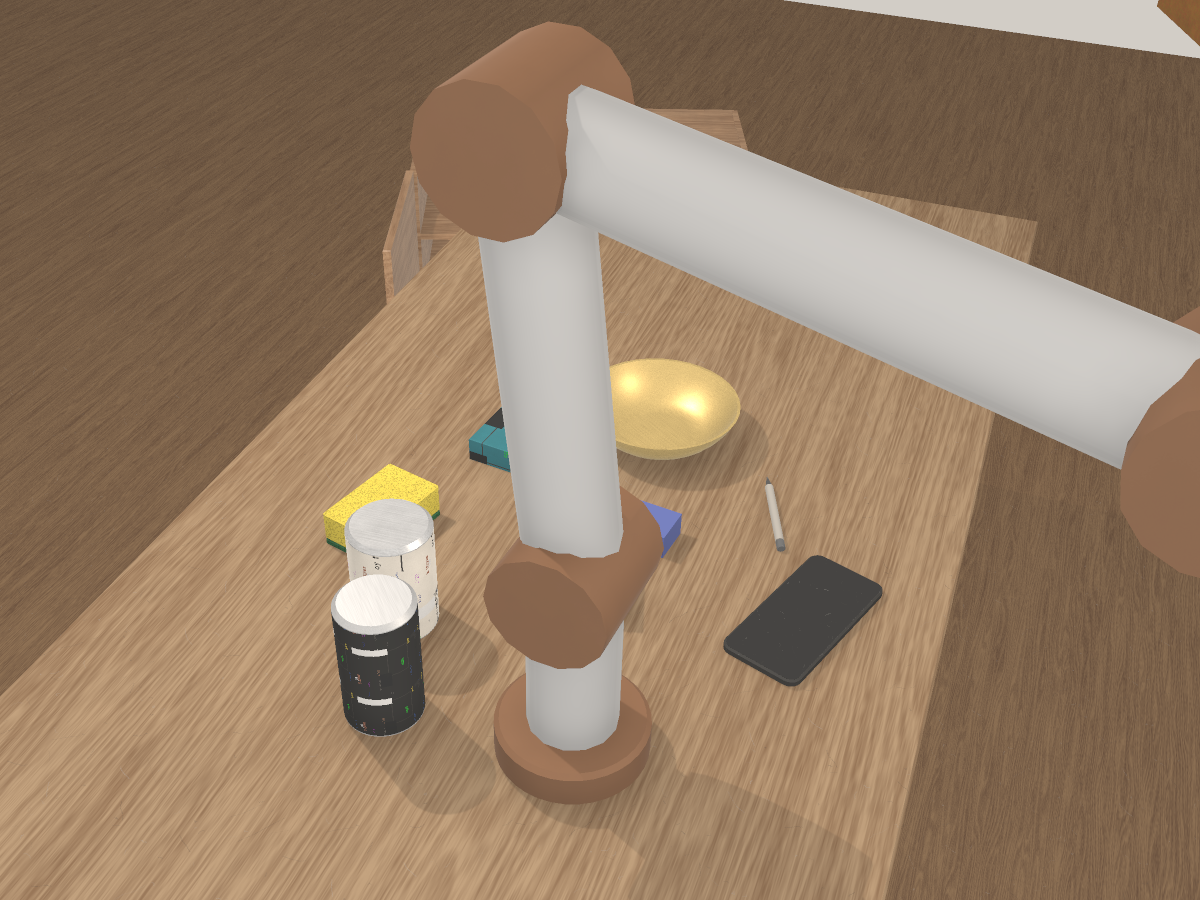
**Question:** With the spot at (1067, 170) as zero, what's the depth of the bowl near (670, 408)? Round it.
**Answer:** Around -2.7 m

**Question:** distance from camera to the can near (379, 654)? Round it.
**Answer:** Around 1.0 m

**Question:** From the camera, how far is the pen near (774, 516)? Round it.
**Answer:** Around 1.3 m

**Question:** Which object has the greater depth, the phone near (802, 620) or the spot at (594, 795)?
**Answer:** The phone near (802, 620)

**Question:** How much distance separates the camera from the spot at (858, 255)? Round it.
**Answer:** Around 0.7 m

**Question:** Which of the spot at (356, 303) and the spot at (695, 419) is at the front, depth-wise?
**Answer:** The spot at (695, 419)

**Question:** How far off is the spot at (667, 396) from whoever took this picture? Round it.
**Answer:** Around 1.5 m

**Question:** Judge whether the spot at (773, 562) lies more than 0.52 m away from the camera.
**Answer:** Yes

